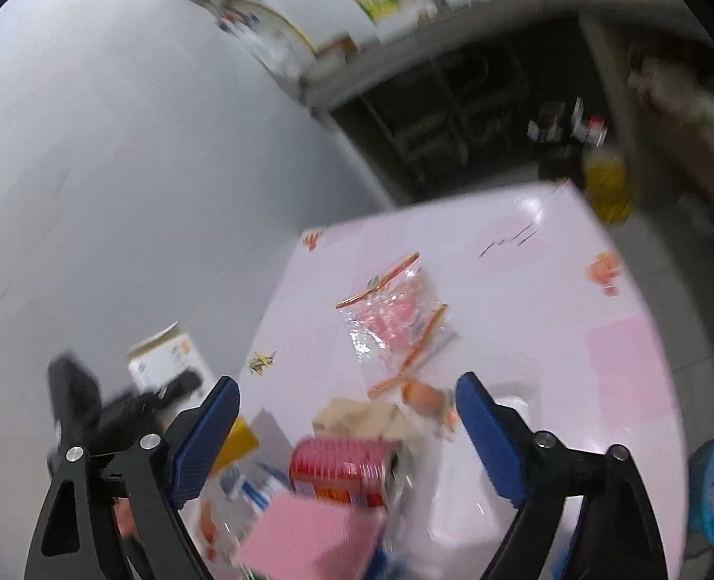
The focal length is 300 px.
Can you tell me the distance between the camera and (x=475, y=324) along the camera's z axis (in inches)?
11.72

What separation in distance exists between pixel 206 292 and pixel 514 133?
1.341 metres

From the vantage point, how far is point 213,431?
8.1 centimetres

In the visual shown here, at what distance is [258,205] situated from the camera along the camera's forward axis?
2.230ft

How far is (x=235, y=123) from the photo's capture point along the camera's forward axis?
0.660 metres

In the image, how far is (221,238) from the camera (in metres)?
0.575

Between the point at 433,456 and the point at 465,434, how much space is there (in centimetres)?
3.4

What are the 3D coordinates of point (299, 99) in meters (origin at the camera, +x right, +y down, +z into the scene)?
(-0.205, -0.705, 0.939)

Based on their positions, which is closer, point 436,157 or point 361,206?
point 361,206

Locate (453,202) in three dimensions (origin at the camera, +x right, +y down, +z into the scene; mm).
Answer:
(160, -145, 468)

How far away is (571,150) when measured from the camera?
758 mm

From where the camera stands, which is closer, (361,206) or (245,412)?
(245,412)

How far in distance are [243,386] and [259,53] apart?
1.010m

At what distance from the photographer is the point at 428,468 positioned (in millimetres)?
223

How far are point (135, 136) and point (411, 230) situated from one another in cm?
56.6

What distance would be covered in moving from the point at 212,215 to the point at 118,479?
607 mm

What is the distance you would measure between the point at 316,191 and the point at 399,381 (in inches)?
28.96

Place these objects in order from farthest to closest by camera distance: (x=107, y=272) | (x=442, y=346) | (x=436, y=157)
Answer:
(x=436, y=157) > (x=107, y=272) > (x=442, y=346)

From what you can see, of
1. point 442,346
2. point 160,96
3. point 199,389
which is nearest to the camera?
point 199,389

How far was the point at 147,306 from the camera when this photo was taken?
0.417m

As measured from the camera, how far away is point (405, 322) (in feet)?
1.179

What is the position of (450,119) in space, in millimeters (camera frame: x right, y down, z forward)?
(437, -792, 1194)

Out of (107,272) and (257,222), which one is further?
(257,222)
